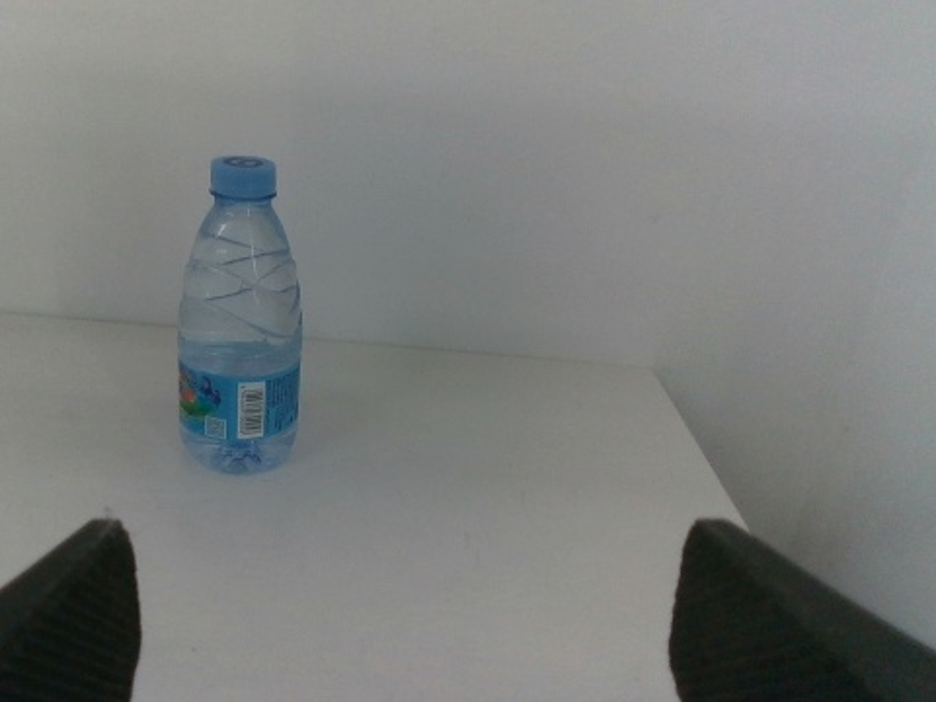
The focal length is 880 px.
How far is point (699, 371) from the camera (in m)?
0.664
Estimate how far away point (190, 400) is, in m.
0.467
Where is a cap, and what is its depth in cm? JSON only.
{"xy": [240, 174], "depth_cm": 42.4}
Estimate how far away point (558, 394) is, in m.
0.612
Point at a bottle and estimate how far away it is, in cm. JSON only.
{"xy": [240, 340], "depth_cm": 44.8}
